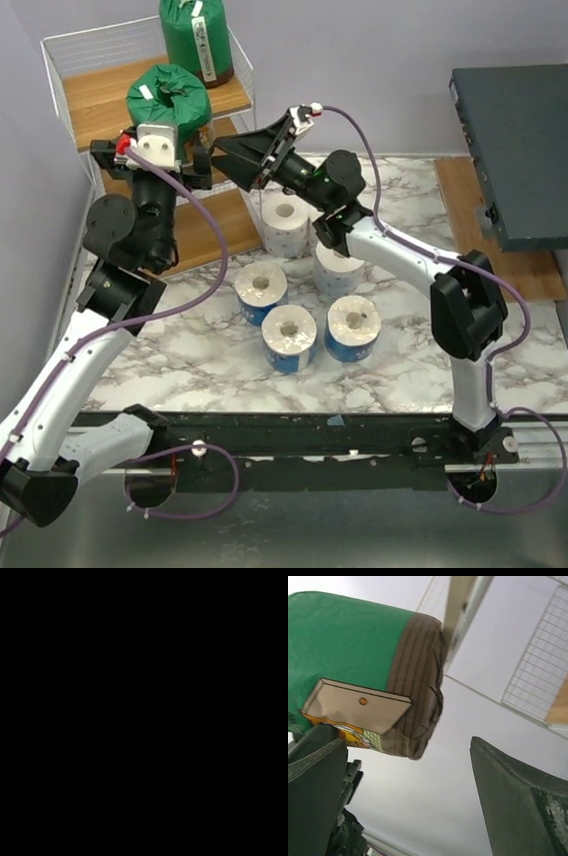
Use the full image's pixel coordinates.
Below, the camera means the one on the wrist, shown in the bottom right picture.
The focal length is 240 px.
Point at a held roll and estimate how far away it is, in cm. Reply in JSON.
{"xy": [337, 648], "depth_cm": 15.2}
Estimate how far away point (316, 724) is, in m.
0.170
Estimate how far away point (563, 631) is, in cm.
47.6
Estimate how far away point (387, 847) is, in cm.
77.9
